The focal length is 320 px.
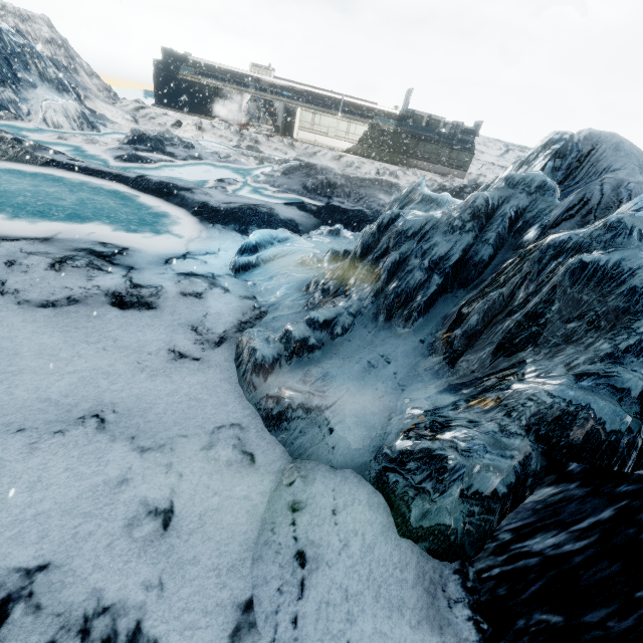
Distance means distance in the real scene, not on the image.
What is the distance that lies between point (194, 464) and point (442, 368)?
376 centimetres

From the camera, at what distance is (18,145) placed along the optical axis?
14000 mm

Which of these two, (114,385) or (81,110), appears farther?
(81,110)

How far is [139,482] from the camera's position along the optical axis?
415 centimetres

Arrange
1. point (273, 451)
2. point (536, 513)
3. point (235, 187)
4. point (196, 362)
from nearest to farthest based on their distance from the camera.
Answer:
point (536, 513)
point (273, 451)
point (196, 362)
point (235, 187)

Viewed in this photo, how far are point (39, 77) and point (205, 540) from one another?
31.9 metres

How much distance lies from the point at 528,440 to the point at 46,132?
27.4m

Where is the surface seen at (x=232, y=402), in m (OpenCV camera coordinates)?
(-1.55, 1.41, 5.61)

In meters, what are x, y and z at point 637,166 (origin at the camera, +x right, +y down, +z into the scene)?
(5.09, -2.50, 5.18)

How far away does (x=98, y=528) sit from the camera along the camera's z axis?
12.0 feet

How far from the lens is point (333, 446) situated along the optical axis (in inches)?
181

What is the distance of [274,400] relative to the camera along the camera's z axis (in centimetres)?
521

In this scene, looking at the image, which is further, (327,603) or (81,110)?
(81,110)

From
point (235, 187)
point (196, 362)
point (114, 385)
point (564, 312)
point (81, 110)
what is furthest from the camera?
point (81, 110)

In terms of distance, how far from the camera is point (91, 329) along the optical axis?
20.6 feet

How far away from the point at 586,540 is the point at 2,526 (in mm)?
5647

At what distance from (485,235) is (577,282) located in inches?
80.0

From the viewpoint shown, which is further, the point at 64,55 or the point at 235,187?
the point at 64,55

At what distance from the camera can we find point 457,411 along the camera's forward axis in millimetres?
3846

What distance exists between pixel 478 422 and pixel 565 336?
1344 millimetres

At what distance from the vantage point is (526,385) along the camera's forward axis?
3387 mm

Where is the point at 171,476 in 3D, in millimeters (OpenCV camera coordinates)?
(-2011, 2078, 4305)

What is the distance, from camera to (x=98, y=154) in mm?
17266
